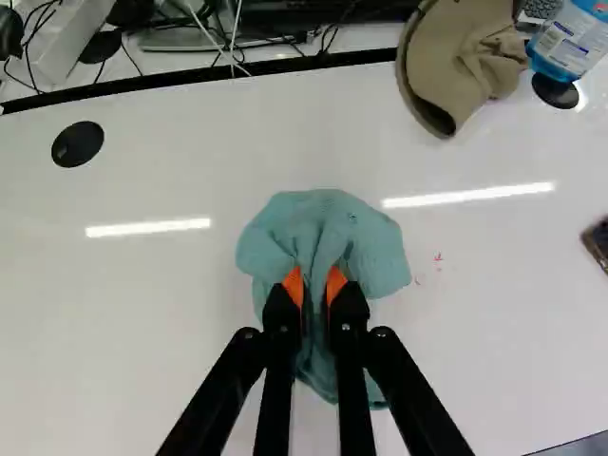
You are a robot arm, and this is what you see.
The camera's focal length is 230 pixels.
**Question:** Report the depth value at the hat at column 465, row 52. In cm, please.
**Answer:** 36.6cm

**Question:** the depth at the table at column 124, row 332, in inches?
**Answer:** 11.0in

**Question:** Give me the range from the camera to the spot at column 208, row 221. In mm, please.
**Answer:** 321mm

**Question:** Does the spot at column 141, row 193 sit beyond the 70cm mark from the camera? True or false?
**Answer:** False

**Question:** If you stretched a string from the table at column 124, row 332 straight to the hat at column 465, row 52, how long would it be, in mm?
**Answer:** 652mm

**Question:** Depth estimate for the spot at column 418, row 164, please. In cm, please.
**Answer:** 34.8cm

